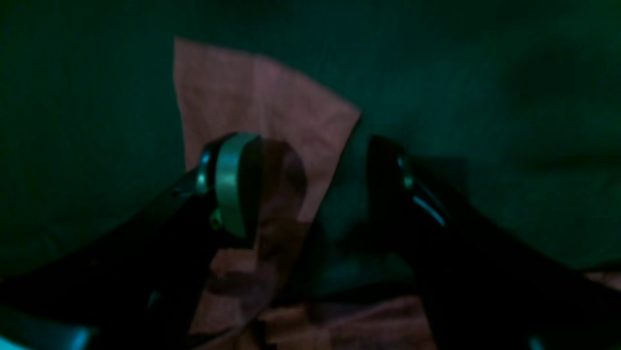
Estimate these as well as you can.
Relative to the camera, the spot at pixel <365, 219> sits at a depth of 0.133 meters.
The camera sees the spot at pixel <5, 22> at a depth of 0.174 meters.
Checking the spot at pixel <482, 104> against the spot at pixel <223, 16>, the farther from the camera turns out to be the spot at pixel <223, 16>.
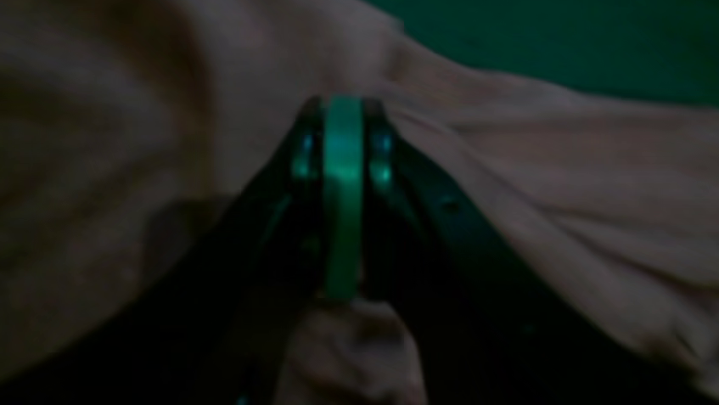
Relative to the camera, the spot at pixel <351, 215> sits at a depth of 0.091 meters.
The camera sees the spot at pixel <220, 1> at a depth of 0.123 meters.
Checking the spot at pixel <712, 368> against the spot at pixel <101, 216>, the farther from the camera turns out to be the spot at pixel <712, 368>.
